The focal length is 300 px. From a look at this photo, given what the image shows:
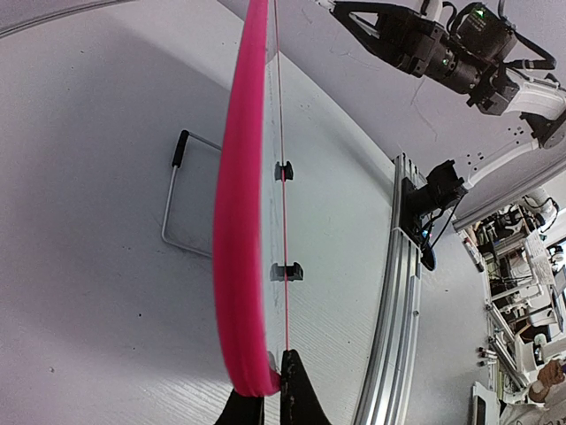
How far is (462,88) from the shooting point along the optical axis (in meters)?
0.310

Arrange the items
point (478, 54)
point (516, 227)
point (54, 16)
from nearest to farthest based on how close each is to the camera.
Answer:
point (478, 54) → point (54, 16) → point (516, 227)

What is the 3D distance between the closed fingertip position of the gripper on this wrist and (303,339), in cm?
27.1

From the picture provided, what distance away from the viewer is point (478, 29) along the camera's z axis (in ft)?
0.811

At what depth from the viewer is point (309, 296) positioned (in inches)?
14.93

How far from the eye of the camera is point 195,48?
0.494 meters

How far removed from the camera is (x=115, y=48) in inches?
14.83

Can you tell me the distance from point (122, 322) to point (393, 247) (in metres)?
0.487

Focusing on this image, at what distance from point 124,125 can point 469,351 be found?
2.775ft

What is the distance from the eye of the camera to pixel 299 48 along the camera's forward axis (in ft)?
2.332

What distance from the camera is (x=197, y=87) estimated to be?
1.459ft

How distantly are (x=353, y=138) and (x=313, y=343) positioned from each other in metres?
0.496

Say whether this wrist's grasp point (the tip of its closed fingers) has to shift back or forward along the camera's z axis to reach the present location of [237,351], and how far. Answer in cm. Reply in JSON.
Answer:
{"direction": "back", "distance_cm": 4.2}

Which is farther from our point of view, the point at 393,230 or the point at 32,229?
the point at 393,230

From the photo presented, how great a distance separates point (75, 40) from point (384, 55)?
0.429 meters

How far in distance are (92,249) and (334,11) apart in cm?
33.4

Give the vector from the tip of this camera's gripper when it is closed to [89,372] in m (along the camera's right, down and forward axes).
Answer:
(-0.156, 0.087, 0.100)

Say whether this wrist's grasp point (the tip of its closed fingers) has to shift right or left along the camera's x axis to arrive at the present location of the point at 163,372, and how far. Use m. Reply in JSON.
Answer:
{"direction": "left", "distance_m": 0.102}

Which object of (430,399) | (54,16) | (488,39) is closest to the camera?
(488,39)

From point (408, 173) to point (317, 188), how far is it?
15.74 inches

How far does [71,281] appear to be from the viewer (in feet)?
0.725

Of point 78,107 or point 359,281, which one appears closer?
point 78,107

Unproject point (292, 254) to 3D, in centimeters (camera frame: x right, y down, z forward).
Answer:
(2.2, 6.3, 39.6)

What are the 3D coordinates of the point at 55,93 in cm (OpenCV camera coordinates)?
(-27.2, -14.0, 28.6)

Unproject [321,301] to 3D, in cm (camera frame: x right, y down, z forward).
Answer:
(6.2, 12.6, 38.7)

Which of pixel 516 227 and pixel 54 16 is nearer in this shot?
pixel 54 16

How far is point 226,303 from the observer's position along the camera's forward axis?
1.99 inches
